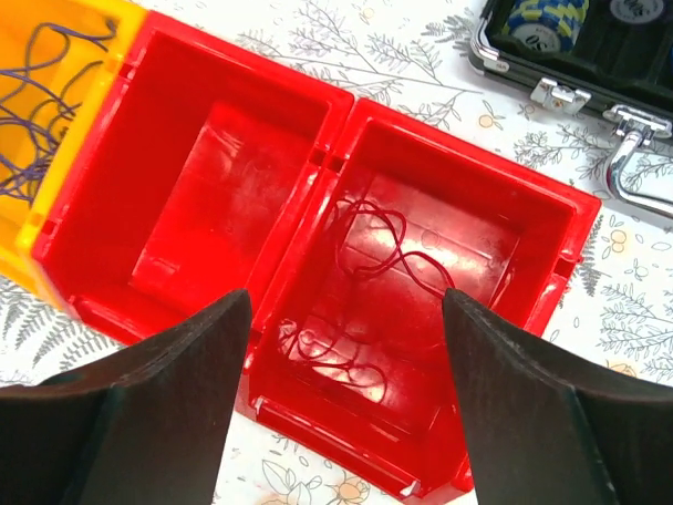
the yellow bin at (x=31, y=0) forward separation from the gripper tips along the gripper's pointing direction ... 19 centimeters
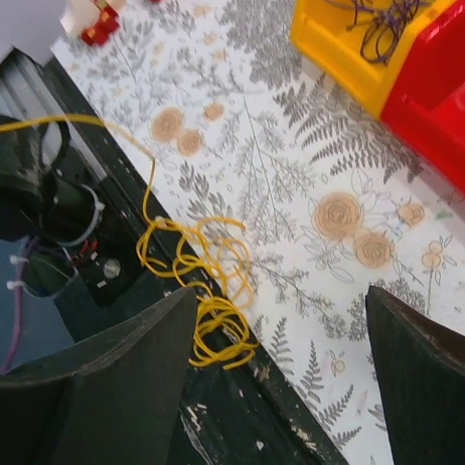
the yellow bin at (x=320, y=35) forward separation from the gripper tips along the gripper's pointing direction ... 25 centimeters
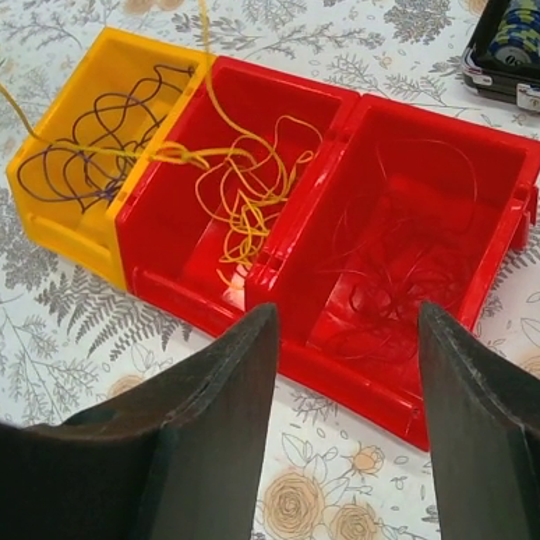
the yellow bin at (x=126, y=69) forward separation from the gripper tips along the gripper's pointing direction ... 32 centimeters
